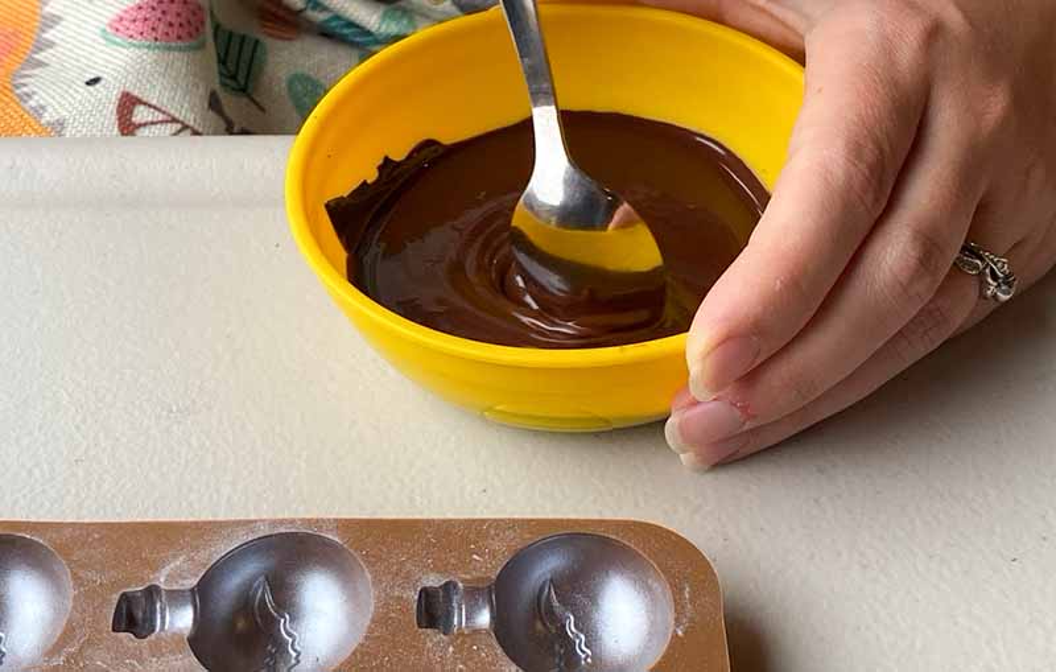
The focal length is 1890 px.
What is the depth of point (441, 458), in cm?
38.4
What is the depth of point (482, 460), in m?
0.383
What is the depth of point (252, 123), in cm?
51.1
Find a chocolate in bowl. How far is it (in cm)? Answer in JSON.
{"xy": [470, 211], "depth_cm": 41.4}
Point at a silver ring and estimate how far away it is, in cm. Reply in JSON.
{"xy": [988, 272], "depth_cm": 38.6}
